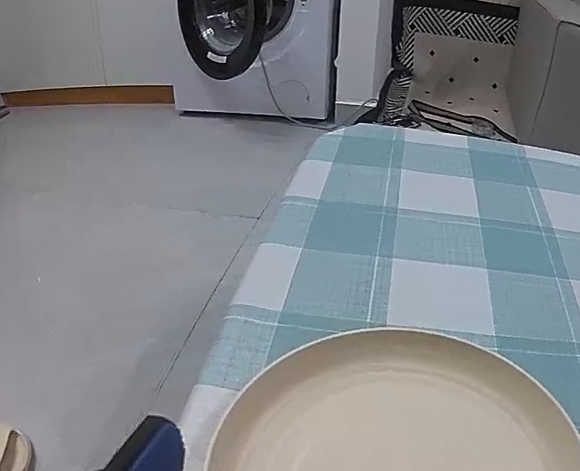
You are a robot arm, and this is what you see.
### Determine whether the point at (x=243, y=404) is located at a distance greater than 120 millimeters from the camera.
Yes.

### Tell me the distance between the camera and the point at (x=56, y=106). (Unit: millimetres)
About 2092 millimeters.

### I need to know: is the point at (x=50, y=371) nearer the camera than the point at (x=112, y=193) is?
Yes.

